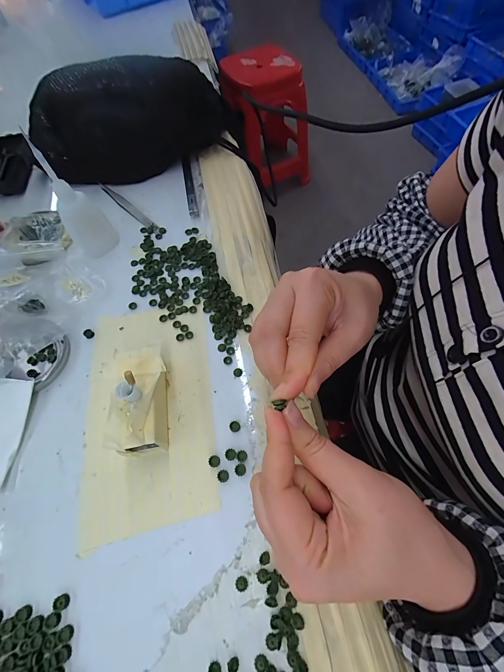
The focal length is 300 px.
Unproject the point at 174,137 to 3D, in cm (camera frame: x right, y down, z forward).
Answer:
(-10.4, -26.6, 40.0)

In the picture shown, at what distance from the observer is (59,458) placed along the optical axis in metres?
0.25

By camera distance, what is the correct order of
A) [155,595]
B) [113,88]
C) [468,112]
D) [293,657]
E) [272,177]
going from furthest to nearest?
[272,177]
[468,112]
[113,88]
[155,595]
[293,657]

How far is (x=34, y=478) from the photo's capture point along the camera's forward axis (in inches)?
9.59

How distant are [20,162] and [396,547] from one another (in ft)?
1.96

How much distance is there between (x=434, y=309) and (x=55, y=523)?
328mm

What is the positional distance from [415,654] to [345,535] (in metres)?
0.07

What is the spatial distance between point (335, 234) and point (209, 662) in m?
1.69

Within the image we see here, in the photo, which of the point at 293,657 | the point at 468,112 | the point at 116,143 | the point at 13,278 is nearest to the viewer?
the point at 293,657

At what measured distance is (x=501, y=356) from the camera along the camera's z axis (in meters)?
0.17

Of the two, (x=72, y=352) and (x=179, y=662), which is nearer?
(x=179, y=662)

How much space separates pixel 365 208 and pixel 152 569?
5.749 feet

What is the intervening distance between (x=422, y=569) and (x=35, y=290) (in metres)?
0.37

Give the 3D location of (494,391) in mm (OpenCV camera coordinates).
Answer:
(139, 32, 166)

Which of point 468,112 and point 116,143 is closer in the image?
point 116,143

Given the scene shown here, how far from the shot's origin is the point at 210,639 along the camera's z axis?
0.19m

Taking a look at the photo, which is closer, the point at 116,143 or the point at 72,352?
the point at 72,352

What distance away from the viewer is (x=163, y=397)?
0.866ft

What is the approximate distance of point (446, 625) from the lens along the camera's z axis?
0.14 m

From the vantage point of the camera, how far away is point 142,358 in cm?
24.7

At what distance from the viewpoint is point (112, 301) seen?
0.31m

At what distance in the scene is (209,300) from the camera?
0.31 meters

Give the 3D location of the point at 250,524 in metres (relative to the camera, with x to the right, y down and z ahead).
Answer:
(-0.001, 0.139, 0.218)
